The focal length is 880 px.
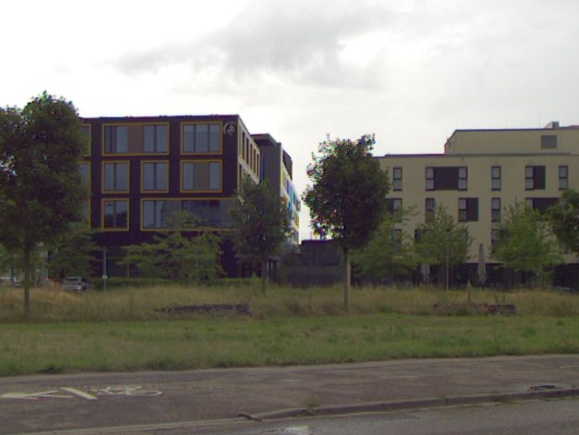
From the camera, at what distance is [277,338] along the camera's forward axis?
693 inches

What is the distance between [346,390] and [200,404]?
82.5 inches

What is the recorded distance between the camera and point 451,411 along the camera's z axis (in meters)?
10.0

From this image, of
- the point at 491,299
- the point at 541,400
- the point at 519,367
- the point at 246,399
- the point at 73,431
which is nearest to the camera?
the point at 73,431

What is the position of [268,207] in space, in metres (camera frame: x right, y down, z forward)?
(-1.22, -0.51, 47.65)

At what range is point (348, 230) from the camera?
33.1 metres

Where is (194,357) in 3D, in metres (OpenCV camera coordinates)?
(-1.53, 2.12, 13.70)

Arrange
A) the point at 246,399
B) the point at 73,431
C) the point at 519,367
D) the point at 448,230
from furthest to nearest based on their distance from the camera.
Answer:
the point at 448,230 → the point at 519,367 → the point at 246,399 → the point at 73,431

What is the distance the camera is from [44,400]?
9684 millimetres

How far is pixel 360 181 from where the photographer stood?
32.4m

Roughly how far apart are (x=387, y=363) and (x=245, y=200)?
31750 millimetres

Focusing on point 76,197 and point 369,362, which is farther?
point 76,197

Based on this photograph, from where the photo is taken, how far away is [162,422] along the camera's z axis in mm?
9005

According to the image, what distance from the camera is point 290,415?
376 inches

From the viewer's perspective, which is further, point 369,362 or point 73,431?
point 369,362

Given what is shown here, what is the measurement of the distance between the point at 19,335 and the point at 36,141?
358 inches

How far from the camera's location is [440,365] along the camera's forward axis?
14.0 m

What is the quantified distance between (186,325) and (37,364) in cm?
1030

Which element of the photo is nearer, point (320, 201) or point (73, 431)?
point (73, 431)

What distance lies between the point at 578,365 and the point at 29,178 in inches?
689

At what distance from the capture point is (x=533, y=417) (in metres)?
9.67

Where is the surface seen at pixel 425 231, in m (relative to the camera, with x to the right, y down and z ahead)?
(11.12, 1.23, 74.08)

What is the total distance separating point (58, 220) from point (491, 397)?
18659 millimetres
